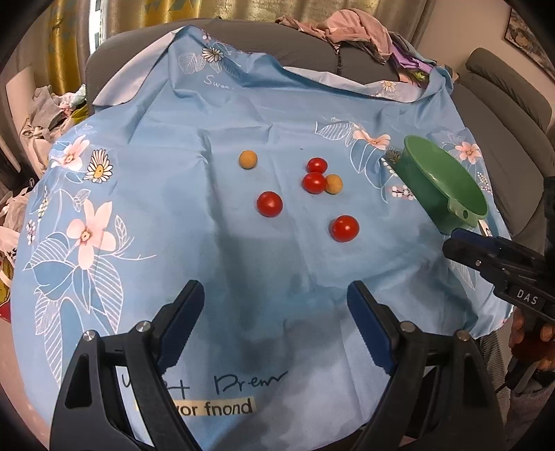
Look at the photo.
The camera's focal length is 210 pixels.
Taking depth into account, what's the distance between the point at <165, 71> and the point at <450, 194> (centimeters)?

It's about 70.8 cm.

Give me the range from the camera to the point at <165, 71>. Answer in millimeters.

The point at <165, 71> sits about 355 mm away.

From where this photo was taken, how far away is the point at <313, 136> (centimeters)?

That's 33.8 cm.

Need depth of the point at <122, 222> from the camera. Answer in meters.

Roughly 0.192 m from the viewpoint.

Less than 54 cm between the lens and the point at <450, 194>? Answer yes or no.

Yes.

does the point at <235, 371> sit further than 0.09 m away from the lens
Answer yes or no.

Yes.

